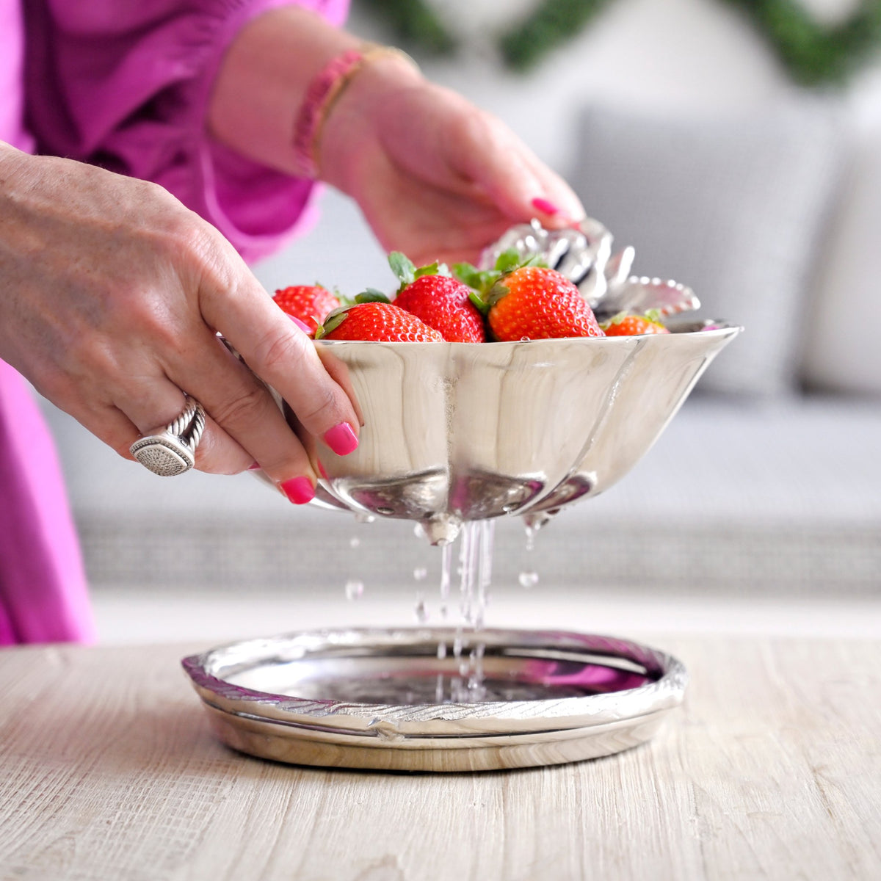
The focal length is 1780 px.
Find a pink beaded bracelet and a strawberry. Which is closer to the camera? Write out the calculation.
Pink beaded bracelet: pixel (326, 101), depth ≈ 77.6 cm
Strawberry: pixel (537, 307), depth ≈ 56.2 cm
Comparison: 56.2 < 77.6
Closer to the camera: strawberry
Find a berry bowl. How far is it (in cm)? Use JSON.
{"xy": [519, 401], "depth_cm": 53.7}
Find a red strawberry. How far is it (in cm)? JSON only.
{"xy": [377, 325], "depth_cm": 54.3}
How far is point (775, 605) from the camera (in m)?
1.099
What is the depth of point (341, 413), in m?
0.532
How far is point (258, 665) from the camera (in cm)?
62.4
